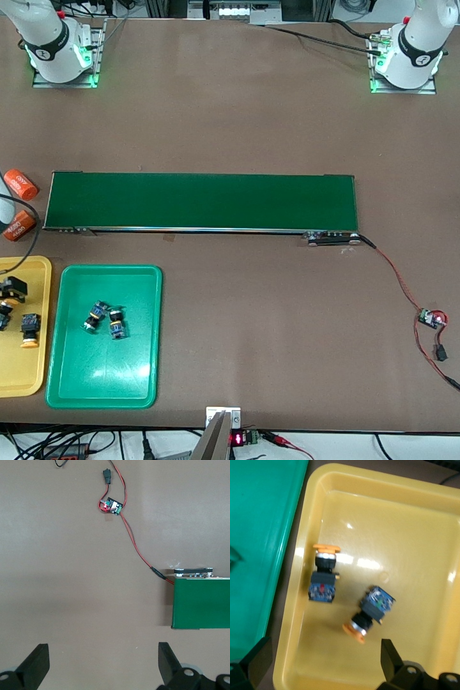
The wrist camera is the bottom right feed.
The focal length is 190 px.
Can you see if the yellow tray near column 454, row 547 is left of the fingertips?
no
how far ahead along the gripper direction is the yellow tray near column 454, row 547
129 mm
